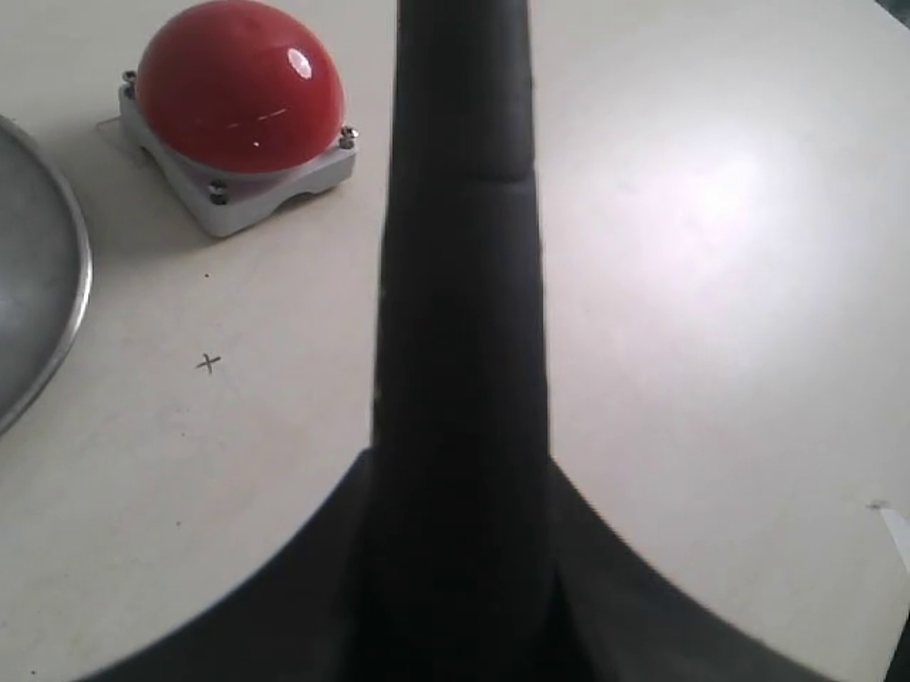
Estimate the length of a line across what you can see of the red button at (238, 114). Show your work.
Physical size ≈ 9.3 cm
Edges: (164, 175), (323, 46)
Apparent size = √((323 - 164)² + (175 - 46)²) = 205 px
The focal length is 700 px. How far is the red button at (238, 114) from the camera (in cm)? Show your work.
Depth = focal length × physical size / apparent size = 700 × 9.3 / 205 = 31.8 cm
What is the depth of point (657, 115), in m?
0.482
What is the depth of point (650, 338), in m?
0.382
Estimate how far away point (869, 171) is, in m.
0.530
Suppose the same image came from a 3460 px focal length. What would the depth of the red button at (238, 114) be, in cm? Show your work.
Depth = focal length × physical size / apparent size = 3460 × 9.3 / 205 = 157.0 cm
